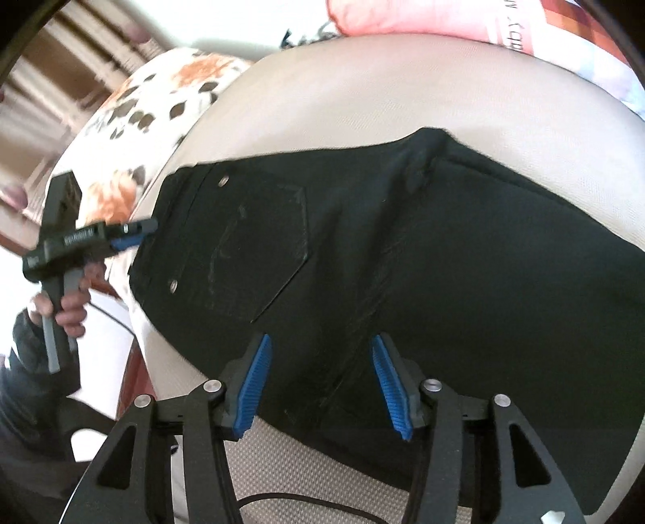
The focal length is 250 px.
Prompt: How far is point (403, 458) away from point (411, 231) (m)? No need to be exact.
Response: 0.14m.

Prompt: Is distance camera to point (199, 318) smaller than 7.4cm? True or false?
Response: False.

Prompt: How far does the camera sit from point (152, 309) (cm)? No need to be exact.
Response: 21cm.

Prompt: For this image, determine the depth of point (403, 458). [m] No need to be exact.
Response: 0.10m.

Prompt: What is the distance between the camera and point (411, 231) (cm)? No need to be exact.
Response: 15cm.

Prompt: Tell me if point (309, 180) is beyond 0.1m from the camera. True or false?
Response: True.

